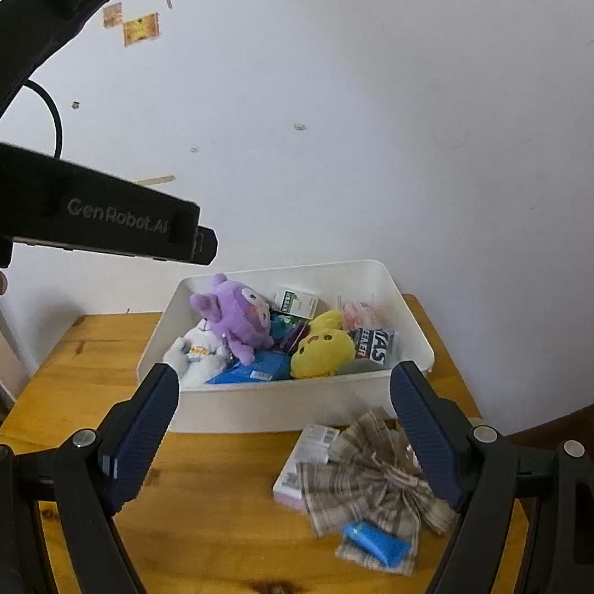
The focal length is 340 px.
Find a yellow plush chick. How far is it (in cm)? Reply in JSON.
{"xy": [328, 348], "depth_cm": 38.5}
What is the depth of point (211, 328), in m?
0.41
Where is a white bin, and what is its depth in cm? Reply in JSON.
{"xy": [288, 405], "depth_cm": 33.4}
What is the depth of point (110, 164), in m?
0.49
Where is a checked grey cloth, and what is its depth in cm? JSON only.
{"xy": [370, 479], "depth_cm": 26.5}
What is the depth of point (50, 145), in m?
0.51
